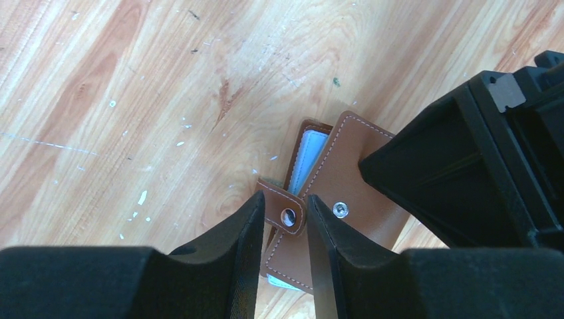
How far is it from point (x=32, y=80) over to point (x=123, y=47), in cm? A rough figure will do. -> About 5 centimeters.
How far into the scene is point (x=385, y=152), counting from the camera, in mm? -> About 141 millimeters.
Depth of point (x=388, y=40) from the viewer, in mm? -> About 175 millimeters.
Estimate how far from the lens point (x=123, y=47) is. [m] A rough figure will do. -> About 0.15 meters.
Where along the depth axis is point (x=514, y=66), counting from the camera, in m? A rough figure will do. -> About 0.19 meters.
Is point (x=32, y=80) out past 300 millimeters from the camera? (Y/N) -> N.
